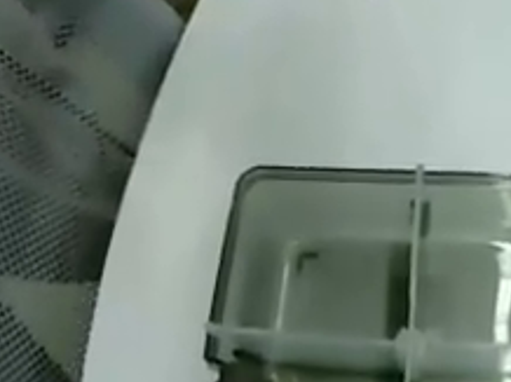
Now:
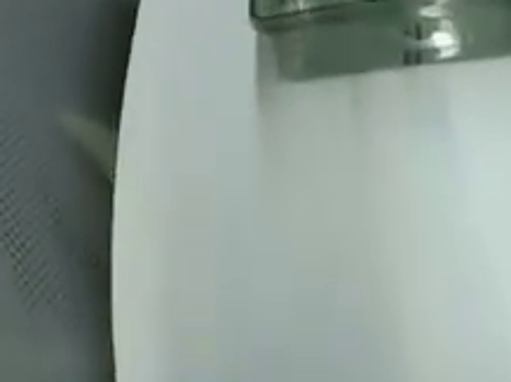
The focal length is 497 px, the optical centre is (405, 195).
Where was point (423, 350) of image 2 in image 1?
out of view
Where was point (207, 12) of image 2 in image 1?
out of view
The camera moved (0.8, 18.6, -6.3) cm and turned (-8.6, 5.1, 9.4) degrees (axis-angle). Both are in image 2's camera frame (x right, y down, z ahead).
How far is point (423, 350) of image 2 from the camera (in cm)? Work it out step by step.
Same point in image 1: out of view, so can't triangulate
Depth ≈ 16.9 cm
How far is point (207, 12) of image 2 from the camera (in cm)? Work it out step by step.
Same point in image 1: out of view, so can't triangulate
Depth ≈ 22.3 cm
